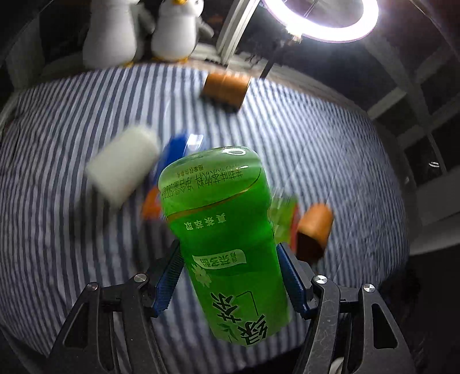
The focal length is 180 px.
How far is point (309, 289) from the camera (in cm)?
7.0
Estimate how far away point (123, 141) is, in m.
0.176
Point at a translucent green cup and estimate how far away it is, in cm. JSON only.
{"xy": [221, 224], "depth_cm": 8.7}
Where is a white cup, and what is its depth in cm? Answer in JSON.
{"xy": [123, 167], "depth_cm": 17.3}
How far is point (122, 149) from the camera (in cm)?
17.4
